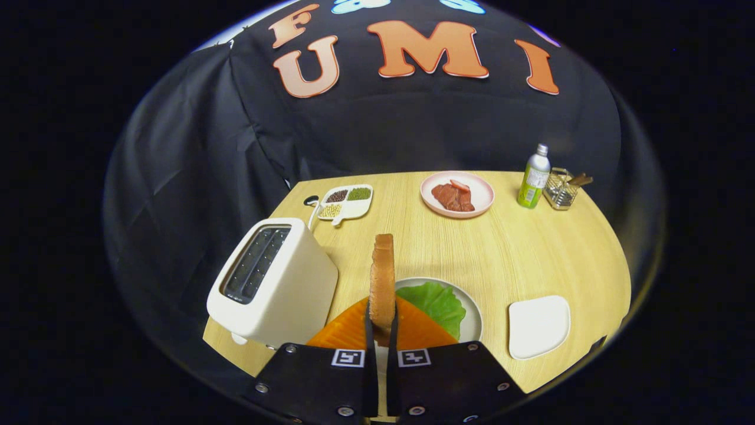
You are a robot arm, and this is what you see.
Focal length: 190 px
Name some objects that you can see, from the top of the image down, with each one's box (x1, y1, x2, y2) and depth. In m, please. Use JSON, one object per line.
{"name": "green bottle", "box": [517, 144, 551, 209], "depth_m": 0.339}
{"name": "pink plate", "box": [420, 171, 495, 218], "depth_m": 0.497}
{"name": "white divided tray", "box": [317, 184, 374, 226], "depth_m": 0.522}
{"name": "red meat slice", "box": [440, 185, 461, 211], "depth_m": 0.487}
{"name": "red meat slice", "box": [459, 191, 475, 211], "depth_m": 0.465}
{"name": "white toaster", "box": [207, 218, 338, 349], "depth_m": 0.186}
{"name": "round white plate", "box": [375, 277, 483, 379], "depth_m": 0.237}
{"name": "green lettuce leaf", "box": [396, 282, 466, 341], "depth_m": 0.274}

